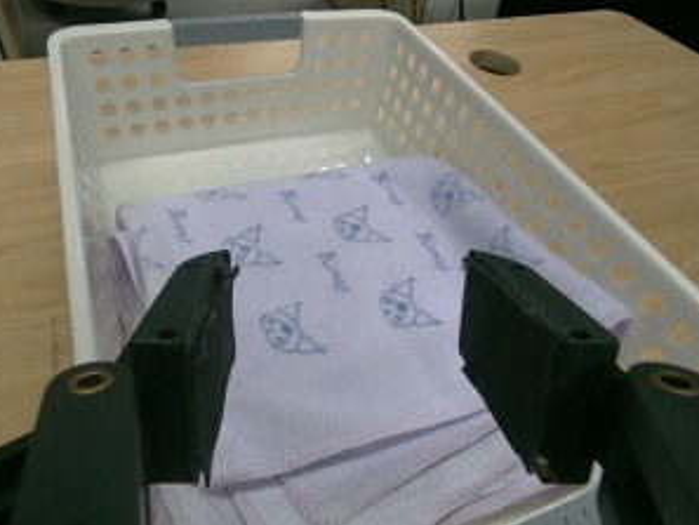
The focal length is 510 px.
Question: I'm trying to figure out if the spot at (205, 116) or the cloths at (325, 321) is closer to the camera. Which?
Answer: The cloths at (325, 321)

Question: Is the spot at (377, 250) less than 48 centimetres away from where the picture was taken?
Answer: Yes

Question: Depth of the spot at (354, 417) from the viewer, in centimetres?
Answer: Roughly 19.8 centimetres

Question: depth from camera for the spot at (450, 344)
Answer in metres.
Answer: Roughly 0.230 metres

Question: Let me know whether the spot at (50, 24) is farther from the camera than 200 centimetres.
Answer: No

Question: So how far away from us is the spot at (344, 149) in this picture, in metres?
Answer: Roughly 0.357 metres

